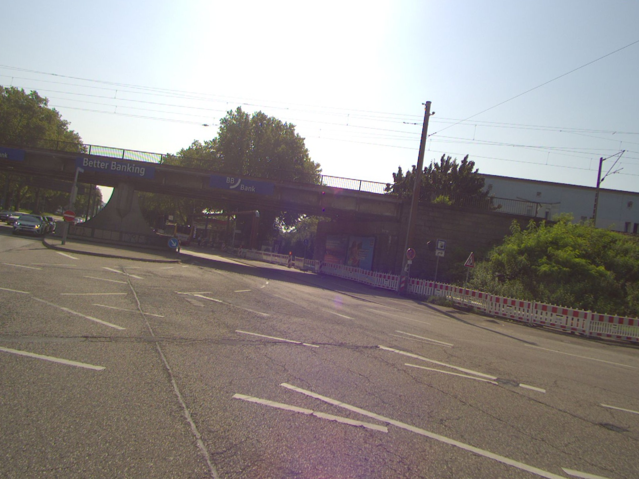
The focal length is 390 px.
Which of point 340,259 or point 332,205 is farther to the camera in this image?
point 340,259

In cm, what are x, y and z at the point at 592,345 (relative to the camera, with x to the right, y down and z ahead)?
(1033, 387, 1475)

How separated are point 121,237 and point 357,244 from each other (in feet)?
62.7

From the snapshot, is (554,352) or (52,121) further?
(52,121)

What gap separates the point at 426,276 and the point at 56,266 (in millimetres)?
20720

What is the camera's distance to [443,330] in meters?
12.3

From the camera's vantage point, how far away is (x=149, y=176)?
30.8 metres

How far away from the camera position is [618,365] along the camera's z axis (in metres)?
10.7

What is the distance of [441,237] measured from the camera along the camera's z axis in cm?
2818

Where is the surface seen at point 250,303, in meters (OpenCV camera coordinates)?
(-1.93, 1.75, 11.06)

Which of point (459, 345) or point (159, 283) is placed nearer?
point (459, 345)

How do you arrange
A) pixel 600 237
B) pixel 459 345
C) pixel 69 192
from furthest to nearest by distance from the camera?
pixel 69 192, pixel 600 237, pixel 459 345

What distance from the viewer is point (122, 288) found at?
33.6 ft

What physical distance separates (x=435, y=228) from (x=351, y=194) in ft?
21.2

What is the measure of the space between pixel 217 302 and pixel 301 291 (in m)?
8.07

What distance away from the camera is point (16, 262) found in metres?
13.2

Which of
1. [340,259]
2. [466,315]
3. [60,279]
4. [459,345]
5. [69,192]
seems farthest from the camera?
[69,192]

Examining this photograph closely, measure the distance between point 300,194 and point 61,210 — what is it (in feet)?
51.1

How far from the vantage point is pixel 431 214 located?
28333 mm

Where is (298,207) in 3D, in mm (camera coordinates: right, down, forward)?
(-1792, -2627, 34276)

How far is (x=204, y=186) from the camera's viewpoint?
31566 mm

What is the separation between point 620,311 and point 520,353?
42.1 ft

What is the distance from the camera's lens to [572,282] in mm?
20550
